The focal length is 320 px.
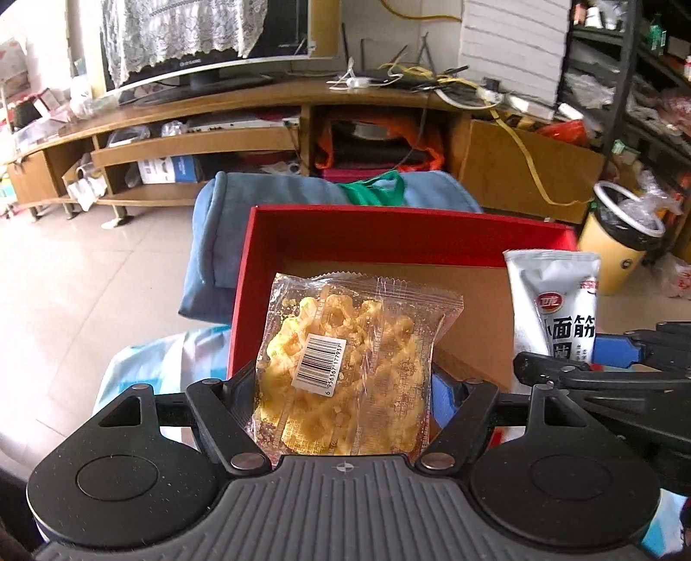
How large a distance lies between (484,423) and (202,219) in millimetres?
278

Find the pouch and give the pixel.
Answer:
(557, 302)

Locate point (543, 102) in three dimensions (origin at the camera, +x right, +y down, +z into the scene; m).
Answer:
(0.582, -0.550, 0.691)

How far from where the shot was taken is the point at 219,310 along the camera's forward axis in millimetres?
279

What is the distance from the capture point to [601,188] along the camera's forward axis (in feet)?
2.03

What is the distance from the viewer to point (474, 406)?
0.08 m

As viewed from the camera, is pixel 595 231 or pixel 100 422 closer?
pixel 100 422

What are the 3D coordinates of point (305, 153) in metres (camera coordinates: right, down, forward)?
(-0.093, -0.325, 0.715)

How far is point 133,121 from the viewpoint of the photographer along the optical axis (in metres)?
0.63

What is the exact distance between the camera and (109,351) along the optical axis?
1.829 ft

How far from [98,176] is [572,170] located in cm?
139.3

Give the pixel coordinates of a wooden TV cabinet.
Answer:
(302, 108)

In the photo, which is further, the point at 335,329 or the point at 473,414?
the point at 335,329

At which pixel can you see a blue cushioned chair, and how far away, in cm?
(225,242), 26.6 cm

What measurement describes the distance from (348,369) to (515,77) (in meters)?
1.09

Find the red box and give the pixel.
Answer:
(389, 233)

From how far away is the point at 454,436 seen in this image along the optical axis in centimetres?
6.8

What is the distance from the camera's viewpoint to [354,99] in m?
0.63

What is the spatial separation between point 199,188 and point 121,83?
0.51 meters

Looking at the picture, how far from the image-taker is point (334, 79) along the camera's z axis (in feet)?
2.44
